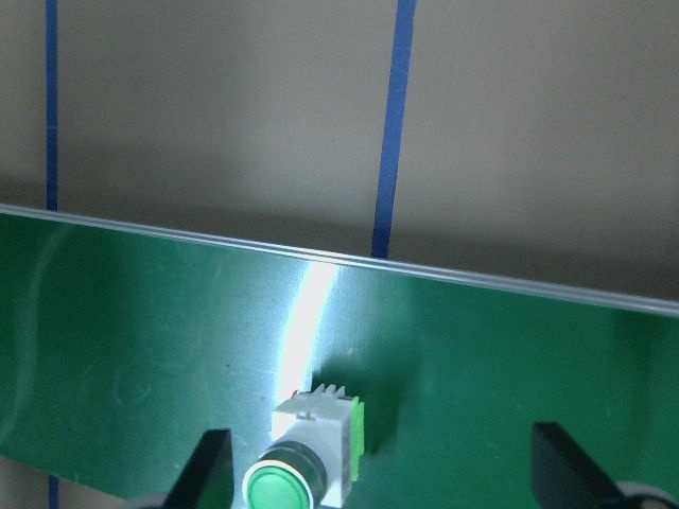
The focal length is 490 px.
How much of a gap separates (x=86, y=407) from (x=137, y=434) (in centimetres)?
3.6

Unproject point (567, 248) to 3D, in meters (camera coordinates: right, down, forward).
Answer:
(0.115, -0.003, 0.253)

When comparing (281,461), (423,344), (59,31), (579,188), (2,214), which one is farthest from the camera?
(59,31)

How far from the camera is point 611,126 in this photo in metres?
0.24

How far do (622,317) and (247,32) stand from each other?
0.25 meters

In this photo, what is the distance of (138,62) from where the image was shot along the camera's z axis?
31.6 cm

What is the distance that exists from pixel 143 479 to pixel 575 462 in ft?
0.77

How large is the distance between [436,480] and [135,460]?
0.16 m

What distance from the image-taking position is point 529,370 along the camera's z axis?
20.5 centimetres

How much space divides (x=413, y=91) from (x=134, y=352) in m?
0.21

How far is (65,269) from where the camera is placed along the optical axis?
0.877ft

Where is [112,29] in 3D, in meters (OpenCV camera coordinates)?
(-0.151, -0.147, 0.319)

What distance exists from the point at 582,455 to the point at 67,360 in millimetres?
264

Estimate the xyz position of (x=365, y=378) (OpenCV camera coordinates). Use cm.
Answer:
(1.0, 5.7, 22.7)

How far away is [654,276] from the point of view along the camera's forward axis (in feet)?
0.80

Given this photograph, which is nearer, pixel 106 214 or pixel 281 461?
pixel 281 461

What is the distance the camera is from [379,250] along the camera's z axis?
11.14 inches

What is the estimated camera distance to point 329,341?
23.0 cm

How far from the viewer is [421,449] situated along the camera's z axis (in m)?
0.22

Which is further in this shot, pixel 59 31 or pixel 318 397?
pixel 59 31

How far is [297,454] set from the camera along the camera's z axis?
19.9 centimetres

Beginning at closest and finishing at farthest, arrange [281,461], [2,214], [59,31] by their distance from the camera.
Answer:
[281,461] → [2,214] → [59,31]

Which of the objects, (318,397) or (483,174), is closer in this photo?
(318,397)
